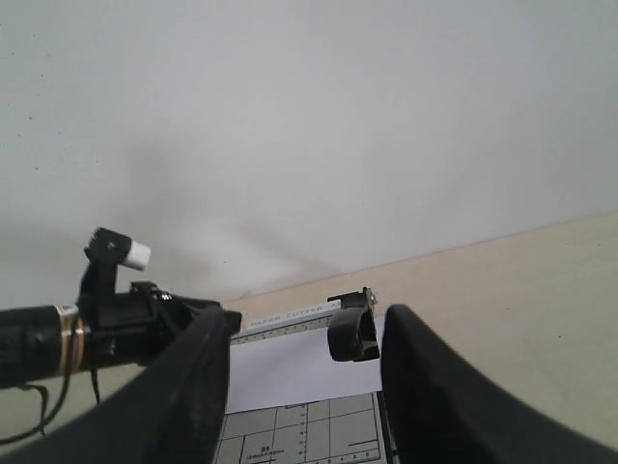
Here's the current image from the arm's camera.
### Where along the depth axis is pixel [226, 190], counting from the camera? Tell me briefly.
The estimated depth of pixel [226, 190] from the camera is 655mm.

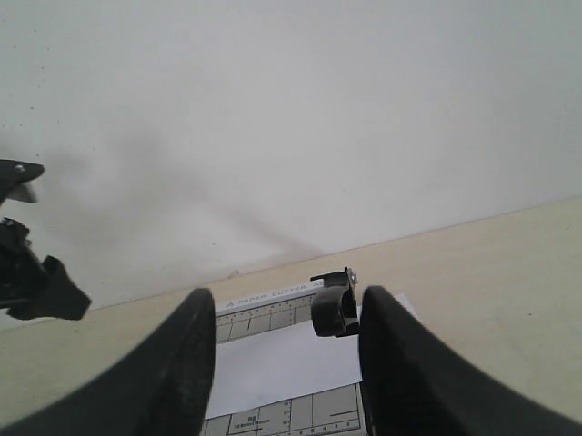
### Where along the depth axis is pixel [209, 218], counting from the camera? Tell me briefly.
The estimated depth of pixel [209, 218] from the camera is 687mm.

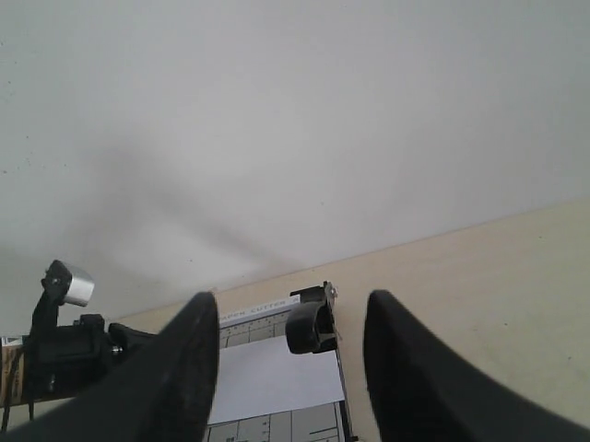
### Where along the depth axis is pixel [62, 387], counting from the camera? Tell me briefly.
The estimated depth of pixel [62, 387] from the camera is 357mm.

